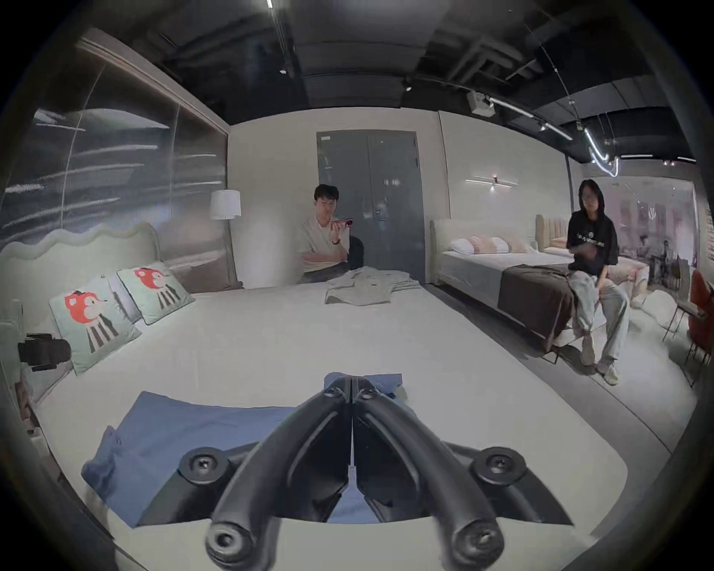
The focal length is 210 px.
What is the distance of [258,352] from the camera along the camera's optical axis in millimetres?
553

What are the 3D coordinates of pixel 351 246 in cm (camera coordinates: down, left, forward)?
(-36.7, 5.0, 189.5)

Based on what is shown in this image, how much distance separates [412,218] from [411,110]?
1.767m

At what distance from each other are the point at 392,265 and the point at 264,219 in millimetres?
1933

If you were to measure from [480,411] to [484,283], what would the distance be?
1.779 metres

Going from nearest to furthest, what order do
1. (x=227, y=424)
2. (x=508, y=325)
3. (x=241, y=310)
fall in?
1. (x=227, y=424)
2. (x=241, y=310)
3. (x=508, y=325)

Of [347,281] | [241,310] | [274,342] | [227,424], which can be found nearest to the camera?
[227,424]

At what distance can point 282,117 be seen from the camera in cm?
232.3

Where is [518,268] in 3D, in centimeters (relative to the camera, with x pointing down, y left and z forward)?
(-15.4, -134.0, 142.1)

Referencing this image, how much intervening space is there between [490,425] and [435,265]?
2826 millimetres

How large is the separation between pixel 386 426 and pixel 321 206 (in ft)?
5.468

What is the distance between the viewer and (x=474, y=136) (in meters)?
2.556

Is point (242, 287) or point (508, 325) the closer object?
point (508, 325)

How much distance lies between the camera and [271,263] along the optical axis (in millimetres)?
2820

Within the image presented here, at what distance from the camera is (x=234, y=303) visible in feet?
3.393

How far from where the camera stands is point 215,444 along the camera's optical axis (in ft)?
0.787

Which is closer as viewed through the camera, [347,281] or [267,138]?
[347,281]

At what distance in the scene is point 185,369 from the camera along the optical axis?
0.442 metres

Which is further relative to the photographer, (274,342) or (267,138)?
(267,138)

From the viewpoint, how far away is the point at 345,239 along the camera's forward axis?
5.279 feet

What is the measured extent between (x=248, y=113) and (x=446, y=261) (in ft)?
12.061

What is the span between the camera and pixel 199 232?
6.365 ft

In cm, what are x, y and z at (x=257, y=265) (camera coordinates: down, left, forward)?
(-30.2, 142.0, 280.7)
